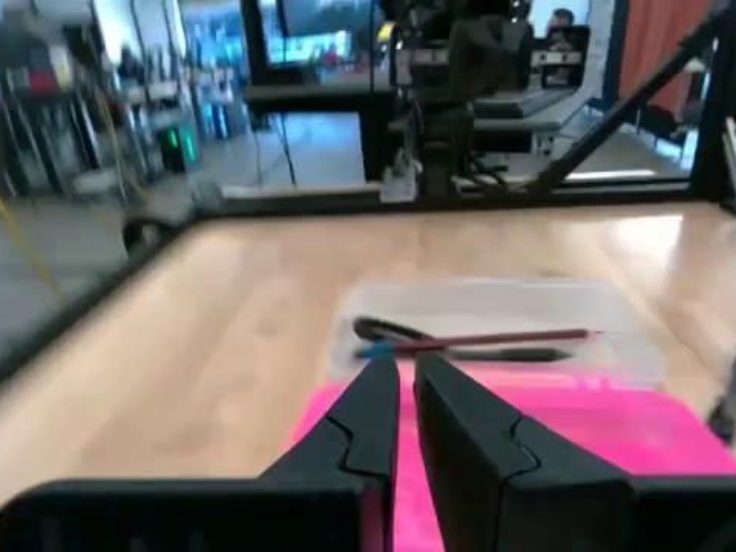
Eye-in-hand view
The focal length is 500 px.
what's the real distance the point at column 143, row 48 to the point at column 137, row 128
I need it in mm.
719 mm.
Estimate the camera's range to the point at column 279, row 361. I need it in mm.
411 mm.
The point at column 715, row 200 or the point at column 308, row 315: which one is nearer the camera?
The point at column 308, row 315.
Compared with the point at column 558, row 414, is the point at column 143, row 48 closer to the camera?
No.
